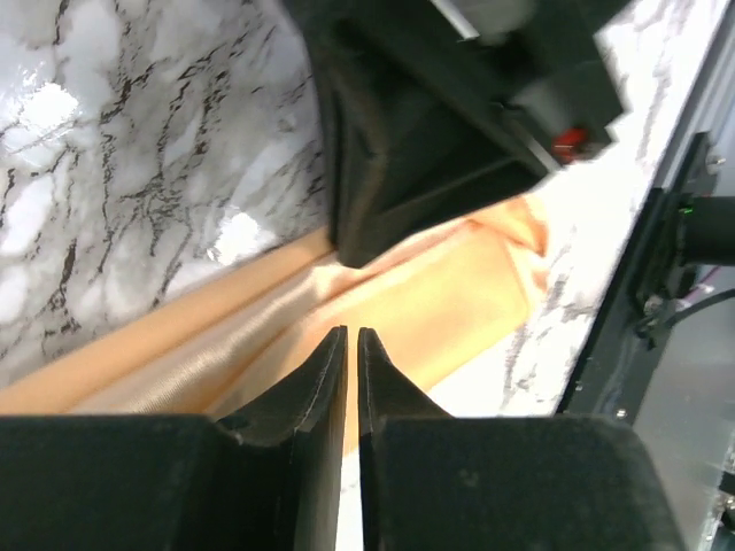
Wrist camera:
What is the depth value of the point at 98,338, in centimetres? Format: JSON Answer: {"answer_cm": 13.8}
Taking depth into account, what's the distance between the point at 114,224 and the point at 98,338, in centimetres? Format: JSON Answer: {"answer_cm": 3.6}
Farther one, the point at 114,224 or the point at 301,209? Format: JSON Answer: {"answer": "point at 301,209"}
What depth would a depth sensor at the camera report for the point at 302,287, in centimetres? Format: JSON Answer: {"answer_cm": 16.6}
